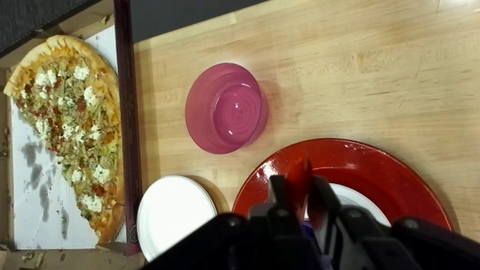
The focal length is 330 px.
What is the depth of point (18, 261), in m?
0.733
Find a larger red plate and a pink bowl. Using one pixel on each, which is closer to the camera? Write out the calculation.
Larger red plate: at (356, 166), depth ≈ 37.2 cm
Pink bowl: at (227, 107), depth ≈ 47.2 cm
Comparison: 37.2 < 47.2
Answer: larger red plate
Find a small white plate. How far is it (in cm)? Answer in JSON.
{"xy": [177, 209], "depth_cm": 51.7}
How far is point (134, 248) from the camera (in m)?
0.539
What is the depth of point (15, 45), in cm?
69.6
